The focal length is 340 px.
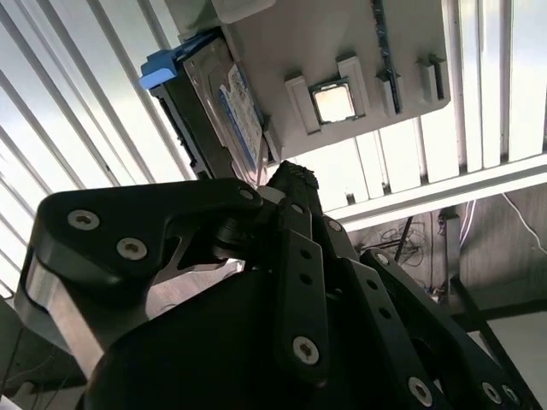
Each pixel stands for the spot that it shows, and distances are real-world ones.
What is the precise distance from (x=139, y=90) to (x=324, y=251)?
27.8 centimetres

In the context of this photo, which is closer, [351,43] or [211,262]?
[211,262]

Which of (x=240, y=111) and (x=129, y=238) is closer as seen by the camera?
(x=129, y=238)

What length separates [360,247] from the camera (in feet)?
4.822

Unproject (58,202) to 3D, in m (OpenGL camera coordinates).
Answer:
(-0.047, 0.000, -0.074)

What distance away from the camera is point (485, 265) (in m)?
1.508

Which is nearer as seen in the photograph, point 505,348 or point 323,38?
point 323,38

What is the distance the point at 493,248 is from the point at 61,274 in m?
1.725

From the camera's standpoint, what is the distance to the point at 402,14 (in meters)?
0.271

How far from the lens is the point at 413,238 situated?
1440 millimetres

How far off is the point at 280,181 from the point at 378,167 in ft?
0.774

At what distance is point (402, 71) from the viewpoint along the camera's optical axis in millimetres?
293

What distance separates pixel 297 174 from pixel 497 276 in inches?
69.41

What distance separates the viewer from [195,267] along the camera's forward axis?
10.5 centimetres

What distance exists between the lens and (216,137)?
17.8 centimetres

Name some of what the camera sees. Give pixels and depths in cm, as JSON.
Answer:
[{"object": "disk", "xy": [218, 106], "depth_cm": 18.8}]

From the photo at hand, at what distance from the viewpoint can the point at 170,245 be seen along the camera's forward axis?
0.310 feet

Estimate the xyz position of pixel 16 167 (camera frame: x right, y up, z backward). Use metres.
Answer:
(-0.279, 0.039, -0.366)
